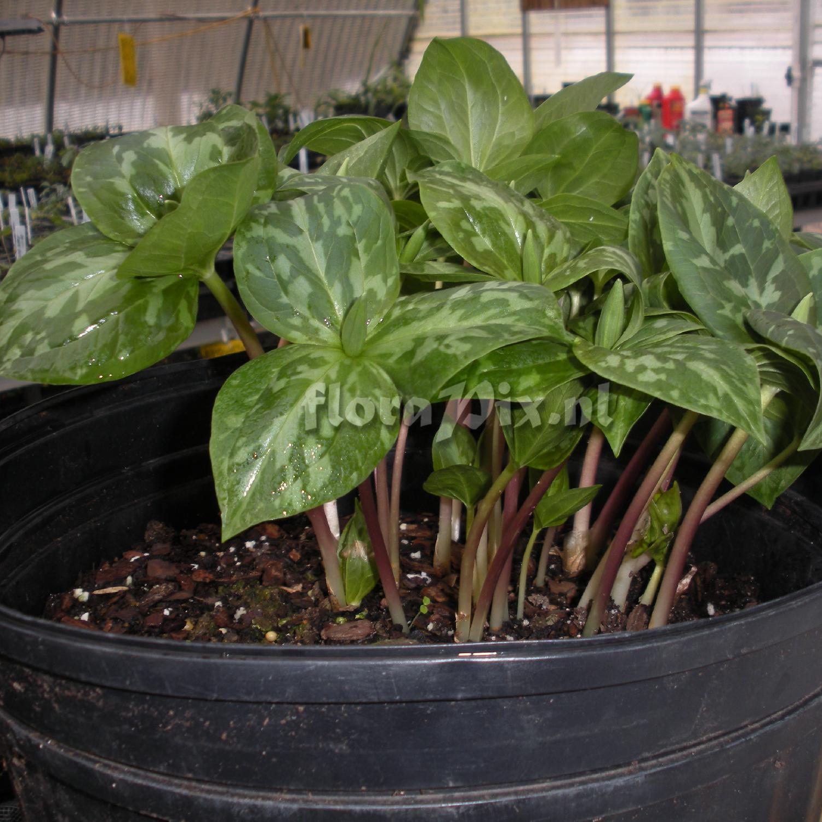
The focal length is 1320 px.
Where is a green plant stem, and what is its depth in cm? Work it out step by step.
Position in the image: (633, 518)
Opposite edges: (582, 634), (690, 411)
Size in pixels = sqrt((690 - 582)^2 + (634 - 411)^2) = 248 px
True size ≈ 10.1 cm
Distance from the camera = focal length * true size / size in pixels = 1320 * 10.1 / 248 = 53.8 cm
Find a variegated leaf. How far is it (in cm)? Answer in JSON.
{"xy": [80, 313], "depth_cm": 48.3}
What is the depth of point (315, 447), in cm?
44.0
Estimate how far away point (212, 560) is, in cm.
64.4
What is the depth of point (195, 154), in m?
0.508
